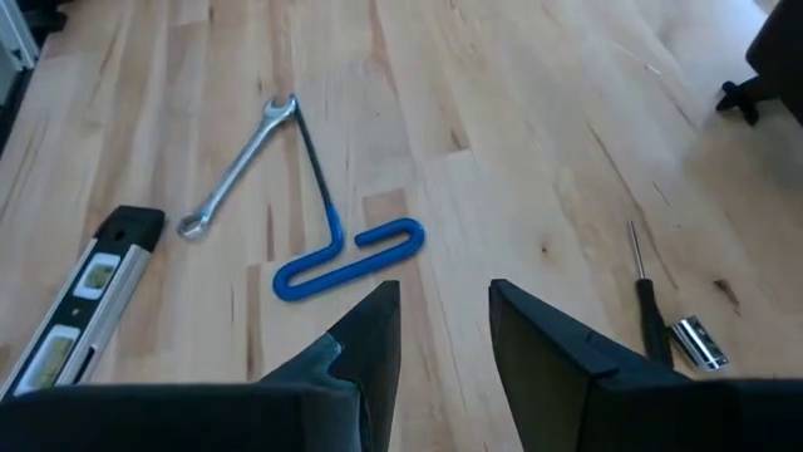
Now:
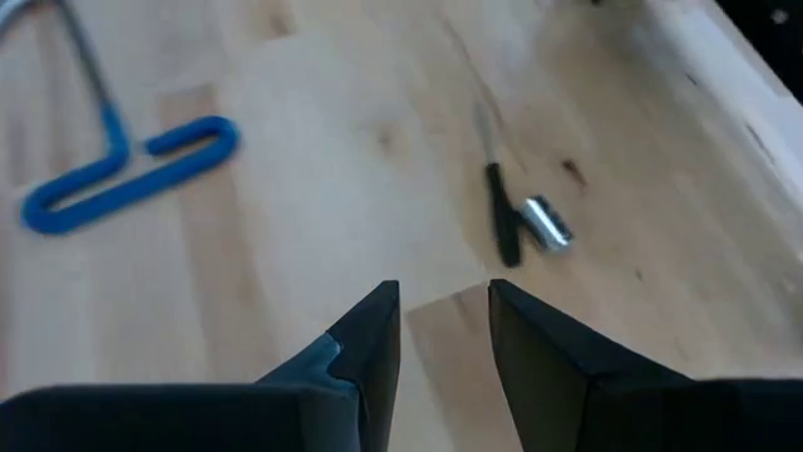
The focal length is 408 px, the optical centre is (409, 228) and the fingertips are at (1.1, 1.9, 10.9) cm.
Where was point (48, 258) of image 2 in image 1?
[287, 319]
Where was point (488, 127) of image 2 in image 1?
[640, 243]
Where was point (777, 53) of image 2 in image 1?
out of view
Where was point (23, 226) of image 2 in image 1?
[272, 293]
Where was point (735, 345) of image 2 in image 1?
out of view
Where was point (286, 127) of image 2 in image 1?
[462, 231]
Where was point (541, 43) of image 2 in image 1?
[692, 163]
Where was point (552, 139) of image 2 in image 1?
[703, 258]
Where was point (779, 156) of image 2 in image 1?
out of view
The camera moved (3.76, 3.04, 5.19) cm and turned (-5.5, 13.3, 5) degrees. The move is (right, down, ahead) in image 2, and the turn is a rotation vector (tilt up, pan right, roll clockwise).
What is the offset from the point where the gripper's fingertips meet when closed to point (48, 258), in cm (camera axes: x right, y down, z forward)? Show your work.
Same point in image 1: (287, 319)
Lens distortion: small
Without the rotation = (287, 319) rotated by (5.5, -13.3, -5) degrees = (185, 301)
Disparity in x = 185 − 48 = 137 px
Pixels from centre = 185 − 409 = -224 px
Depth = (focal length × move right − pixels from centre × move ahead) ÷ disparity = (408 × 3.76 − (-224) × 5.19) ÷ 137 = (1534.08 − (-1162.56)) ÷ 137 = 2696.64 ÷ 137 = 19.7 cm
Right of the camera ≈ -17.7 cm
Down from the camera ≈ 1.4 cm
Offset = (right, down, depth) − fingertips = (-17.7, 1.4, 19.7) − (1.1, 1.9, 10.9) = (-18.8, -0.5, 8.8) cm
Would the fingertips close on that exact spot? no
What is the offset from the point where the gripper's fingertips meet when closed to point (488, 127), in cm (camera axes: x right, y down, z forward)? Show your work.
Same point in image 1: (640, 243)
Lens distortion: small
Without the rotation = (640, 243) rotated by (5.5, -13.3, -5) degrees = (527, 190)
Disparity in y = 190 − 127 = 63 px
Pixels from centre = 190 − 228 = -38 px
Depth = (focal length × move down − pixels from centre × move ahead) ÷ disparity = (408 × 3.04 − (-38) × 5.19) ÷ 63 = (1240.32 − (-197.22)) ÷ 63 = 1437.54 ÷ 63 = 22.8 cm
Right of the camera = (x − centre x) × depth ÷ focal length = (488 − 409) × 22.8 ÷ 408 = 4.4 cm
Down from the camera = (y − centre y) × depth ÷ focal length = (127 − 228) × 22.8 ÷ 408 = -5.6 cm
Offset = (right, down, depth) − fingertips = (4.4, -5.6, 22.8) − (1.1, 1.9, 10.9) = (3.3, -7.5, 11.9) cm
Would the fingertips close on that exact spot? no
